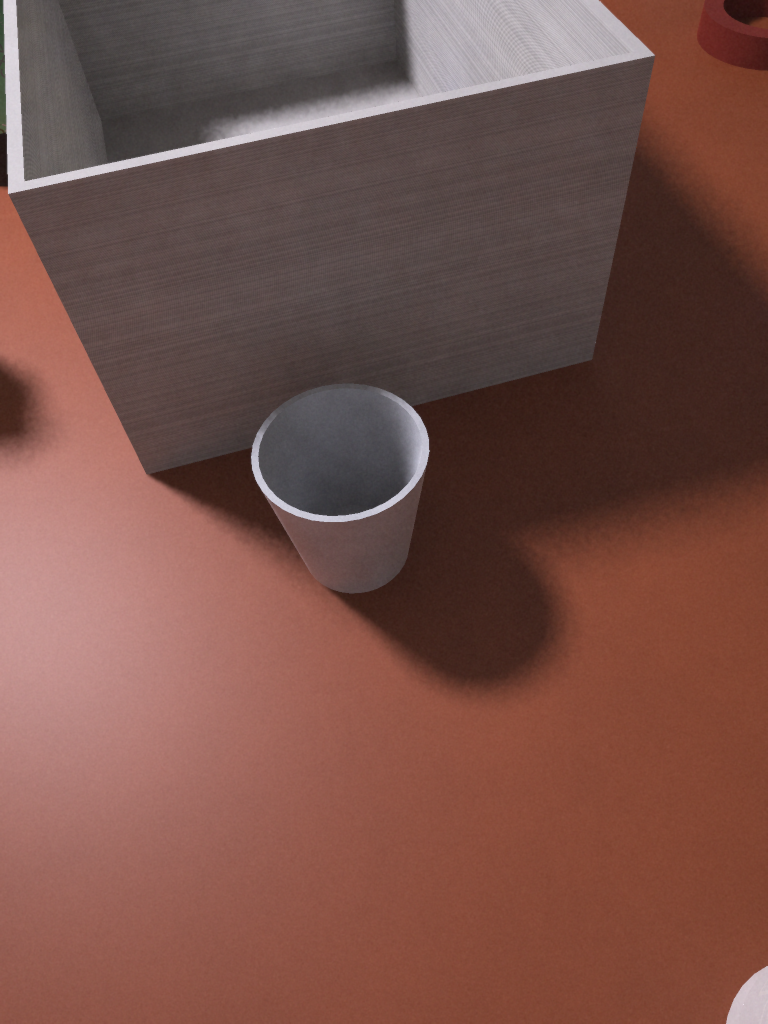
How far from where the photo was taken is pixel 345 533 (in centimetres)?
32.6

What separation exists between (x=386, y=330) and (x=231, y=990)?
0.961ft

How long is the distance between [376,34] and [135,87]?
0.20 metres

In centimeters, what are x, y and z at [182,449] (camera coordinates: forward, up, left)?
(42.9, 3.3, 10.7)

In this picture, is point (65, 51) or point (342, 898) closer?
point (342, 898)

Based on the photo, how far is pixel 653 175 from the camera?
1.853 feet

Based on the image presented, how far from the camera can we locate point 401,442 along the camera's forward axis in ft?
1.20

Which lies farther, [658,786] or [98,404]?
[98,404]

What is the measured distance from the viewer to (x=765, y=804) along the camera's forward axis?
0.32 metres

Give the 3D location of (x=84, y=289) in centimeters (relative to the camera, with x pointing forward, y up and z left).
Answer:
(33.8, 9.3, 12.6)

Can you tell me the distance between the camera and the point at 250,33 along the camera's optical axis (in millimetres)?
626

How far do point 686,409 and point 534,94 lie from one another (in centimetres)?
19.2

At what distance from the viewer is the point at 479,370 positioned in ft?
1.46

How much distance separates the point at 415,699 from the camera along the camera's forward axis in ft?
1.16

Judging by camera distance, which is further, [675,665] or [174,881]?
[675,665]

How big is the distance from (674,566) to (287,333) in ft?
0.71

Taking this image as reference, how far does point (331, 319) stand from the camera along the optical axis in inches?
15.27

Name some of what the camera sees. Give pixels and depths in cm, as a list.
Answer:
- cup (342, 475): 39.6 cm
